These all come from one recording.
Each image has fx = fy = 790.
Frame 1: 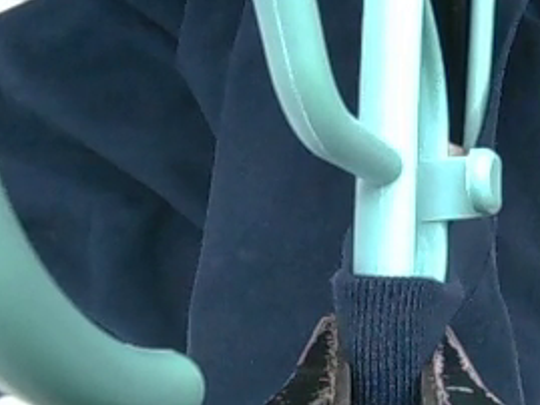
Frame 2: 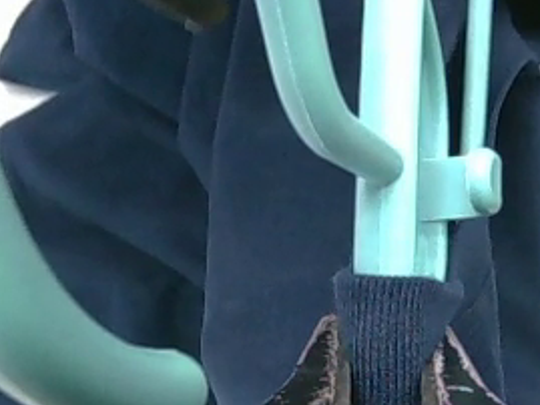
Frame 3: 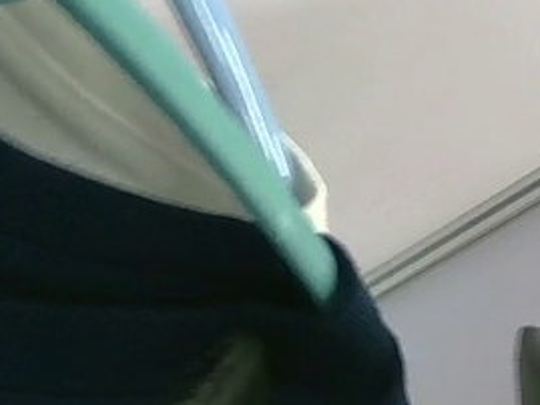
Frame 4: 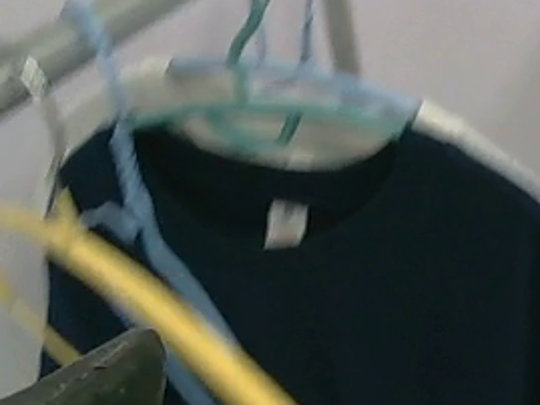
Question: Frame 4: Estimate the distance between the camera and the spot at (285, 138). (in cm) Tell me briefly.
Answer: Maybe 48.4 cm.

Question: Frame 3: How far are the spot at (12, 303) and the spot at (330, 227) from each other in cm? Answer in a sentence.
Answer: I get 71.0 cm.

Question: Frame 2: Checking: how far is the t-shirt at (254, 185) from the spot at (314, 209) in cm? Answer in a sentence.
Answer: It comes to 2.5 cm.

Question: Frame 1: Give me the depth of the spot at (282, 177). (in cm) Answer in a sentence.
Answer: The depth is 26.6 cm.

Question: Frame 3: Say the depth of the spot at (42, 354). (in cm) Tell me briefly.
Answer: About 14.4 cm.

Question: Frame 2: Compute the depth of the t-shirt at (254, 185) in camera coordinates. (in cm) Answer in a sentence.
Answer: It's about 29.2 cm away.

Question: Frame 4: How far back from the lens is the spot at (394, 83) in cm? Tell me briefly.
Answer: Looks like 73.1 cm.

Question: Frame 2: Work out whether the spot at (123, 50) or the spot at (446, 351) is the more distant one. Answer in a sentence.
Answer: The spot at (123, 50), it's more distant.

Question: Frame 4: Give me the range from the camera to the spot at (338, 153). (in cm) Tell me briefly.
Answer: Approximately 47.0 cm.

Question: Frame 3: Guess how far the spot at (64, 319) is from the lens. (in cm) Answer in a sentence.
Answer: It's roughly 14.3 cm from the lens.

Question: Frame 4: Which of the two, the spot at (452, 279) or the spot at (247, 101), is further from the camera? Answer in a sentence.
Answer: My answer is the spot at (247, 101).

